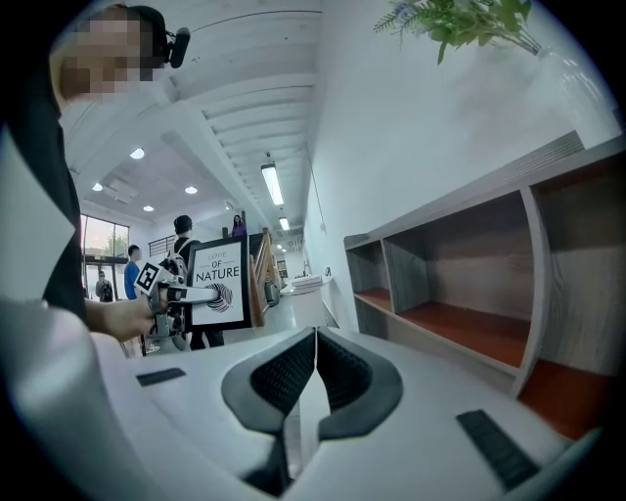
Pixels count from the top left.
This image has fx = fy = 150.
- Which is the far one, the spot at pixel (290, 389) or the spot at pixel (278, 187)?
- the spot at pixel (278, 187)
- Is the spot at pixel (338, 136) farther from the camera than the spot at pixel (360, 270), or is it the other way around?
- the spot at pixel (338, 136)
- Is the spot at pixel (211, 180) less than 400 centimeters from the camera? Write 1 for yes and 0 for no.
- 1
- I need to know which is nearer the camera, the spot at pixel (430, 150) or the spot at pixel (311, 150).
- the spot at pixel (430, 150)
